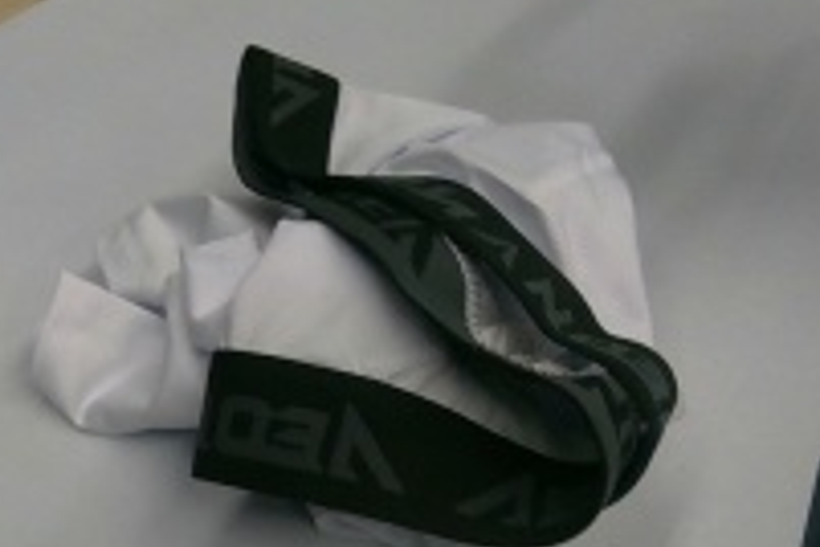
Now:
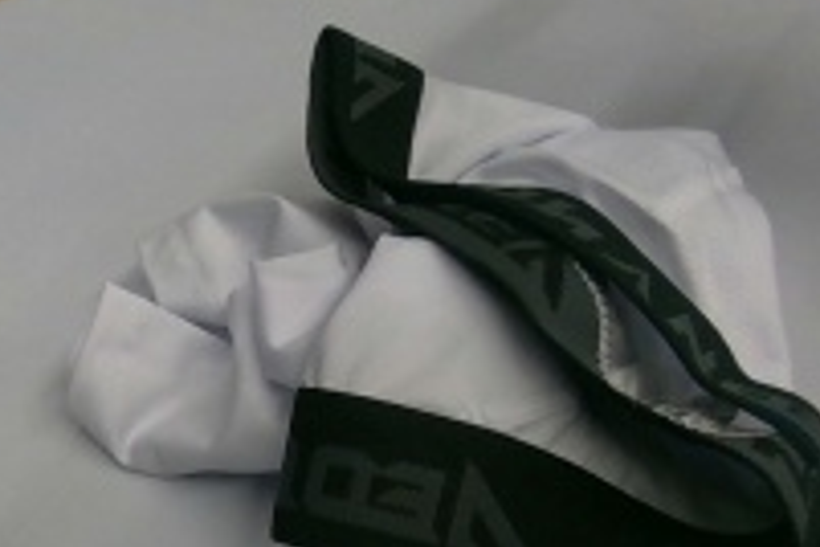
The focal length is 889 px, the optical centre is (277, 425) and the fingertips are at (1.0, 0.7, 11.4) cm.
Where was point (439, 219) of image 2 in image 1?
[332, 205]
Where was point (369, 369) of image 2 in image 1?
[267, 331]
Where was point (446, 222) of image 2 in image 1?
[337, 207]
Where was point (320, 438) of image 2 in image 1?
[227, 390]
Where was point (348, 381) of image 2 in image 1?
[251, 342]
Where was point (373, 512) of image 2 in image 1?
[269, 448]
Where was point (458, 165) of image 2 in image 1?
[371, 161]
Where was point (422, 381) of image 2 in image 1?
[311, 340]
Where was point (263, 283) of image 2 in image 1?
[189, 266]
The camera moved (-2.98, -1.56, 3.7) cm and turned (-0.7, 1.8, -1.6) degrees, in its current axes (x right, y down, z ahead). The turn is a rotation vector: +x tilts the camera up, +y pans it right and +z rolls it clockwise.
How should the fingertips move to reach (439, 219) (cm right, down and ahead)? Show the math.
Match in image 1: (332, 205)
Lens distortion: small
With the camera's turn undone = (332, 205) rotated by (0.7, -1.8, 1.6) degrees = (310, 195)
Parallax in x = 310 - 439 = -129 px
Pixels from centre = 310 - 277 = 33 px
Depth = (focal length · move right - pixels from centre · move ahead) / parallax = (889 · (-2.98) - 33 · 3.7) / (-129) = (-2649.22 - 122.1) / (-129) = -2771.32 / (-129) = 21.5 cm
Right of the camera = (x - centre x) · depth / focal length = (439 - 277) · 21.5 / 889 = 3.9 cm
Down from the camera = (y - centre y) · depth / focal length = (219 - 425) · 21.5 / 889 = -5.0 cm
From the fingertips = (right, down, depth) - fingertips = (3.9, -5.0, 21.5) - (1.0, 0.7, 11.4) = (2.9, -5.7, 10.1) cm
Between the fingers? no
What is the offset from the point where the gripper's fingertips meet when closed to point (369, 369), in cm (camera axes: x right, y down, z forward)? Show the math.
Match in image 1: (267, 331)
Lens distortion: small
With the camera's turn undone = (267, 331) rotated by (0.7, -1.8, 1.6) degrees = (242, 319)
Parallax in x = 242 - 369 = -127 px
Pixels from centre = 242 - 277 = -35 px
Depth = (focal length · move right - pixels from centre · move ahead) / parallax = (889 · (-2.98) - (-35) · 3.7) / (-127) = (-2649.22 - (-129.5)) / (-127) = -2519.72 / (-127) = 19.8 cm
Right of the camera = (x - centre x) · depth / focal length = (369 - 277) · 19.8 / 889 = 2.0 cm
Down from the camera = (y - centre y) · depth / focal length = (369 - 425) · 19.8 / 889 = -1.2 cm
From the fingertips = (right, down, depth) - fingertips = (2.0, -1.2, 19.8) - (1.0, 0.7, 11.4) = (1.0, -1.9, 8.4) cm
Between the fingers? no
